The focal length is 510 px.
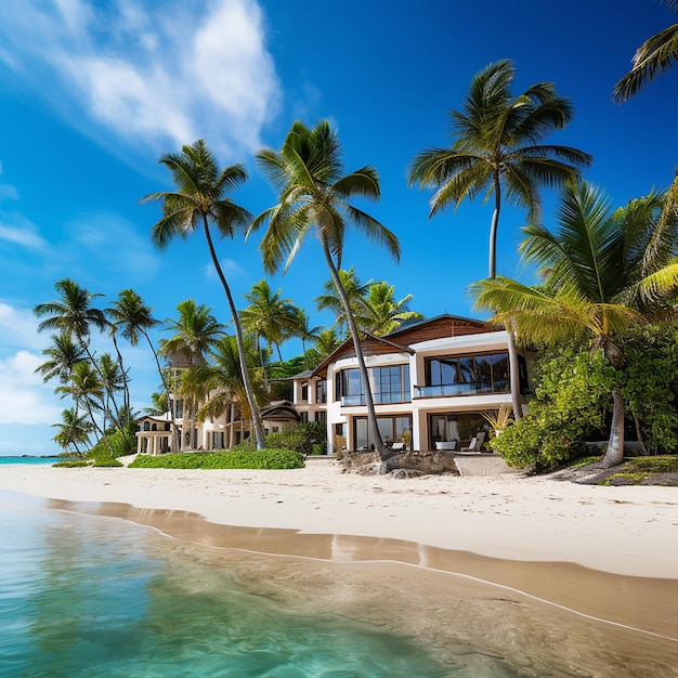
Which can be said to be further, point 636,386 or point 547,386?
point 547,386

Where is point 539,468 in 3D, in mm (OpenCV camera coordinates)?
(5030, 3240, 12875)

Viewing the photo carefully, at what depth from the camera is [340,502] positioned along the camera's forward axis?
10164 millimetres

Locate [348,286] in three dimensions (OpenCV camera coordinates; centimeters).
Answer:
(65, -368, 3606)

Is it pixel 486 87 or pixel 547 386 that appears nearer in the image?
pixel 547 386

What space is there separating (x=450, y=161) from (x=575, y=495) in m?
11.3

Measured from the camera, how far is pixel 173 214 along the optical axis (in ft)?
71.2

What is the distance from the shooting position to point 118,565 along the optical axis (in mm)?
6152

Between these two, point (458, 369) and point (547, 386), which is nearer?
point (547, 386)

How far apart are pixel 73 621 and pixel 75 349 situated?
141 feet

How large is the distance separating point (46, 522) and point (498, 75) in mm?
17400

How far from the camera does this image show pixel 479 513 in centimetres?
812

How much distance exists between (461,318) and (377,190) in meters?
7.63

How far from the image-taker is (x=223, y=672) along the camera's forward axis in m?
3.62

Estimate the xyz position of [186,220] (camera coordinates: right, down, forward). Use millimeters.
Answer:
(-6524, -5084, 22047)

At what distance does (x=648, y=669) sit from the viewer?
3.01m

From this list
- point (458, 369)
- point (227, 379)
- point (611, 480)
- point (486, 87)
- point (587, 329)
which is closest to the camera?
point (611, 480)

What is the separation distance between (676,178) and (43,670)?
1154 cm

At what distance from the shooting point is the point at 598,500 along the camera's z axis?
8.70 meters

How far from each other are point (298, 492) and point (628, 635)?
9.20 metres

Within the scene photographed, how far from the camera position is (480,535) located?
6.73m

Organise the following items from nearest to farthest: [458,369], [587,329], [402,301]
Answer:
[587,329], [458,369], [402,301]

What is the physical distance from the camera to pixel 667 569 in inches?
194
